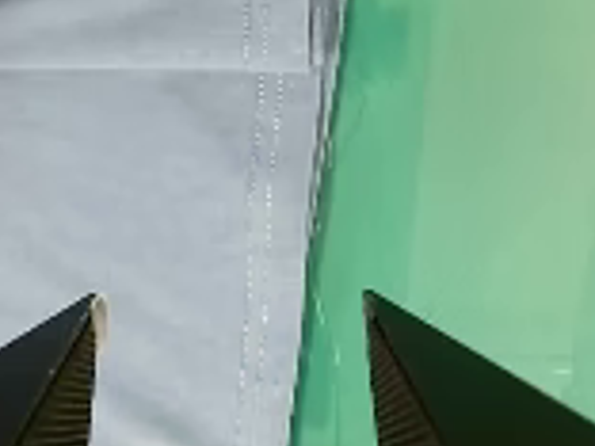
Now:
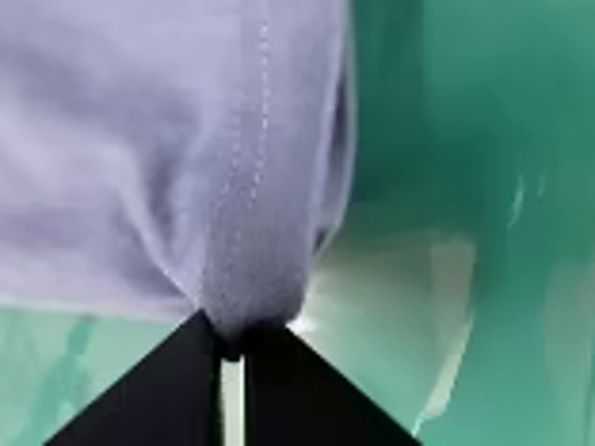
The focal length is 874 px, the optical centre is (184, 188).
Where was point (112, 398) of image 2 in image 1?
on the gripper
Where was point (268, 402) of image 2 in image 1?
on the gripper
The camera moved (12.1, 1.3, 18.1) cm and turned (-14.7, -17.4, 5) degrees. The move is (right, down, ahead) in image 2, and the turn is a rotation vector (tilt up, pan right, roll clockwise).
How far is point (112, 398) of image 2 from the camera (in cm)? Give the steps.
In image 1: it moves with the camera, so can't triangulate
Depth ≈ 12.1 cm
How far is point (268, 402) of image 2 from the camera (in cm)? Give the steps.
In image 1: it moves with the camera, so can't triangulate
Depth ≈ 12.1 cm
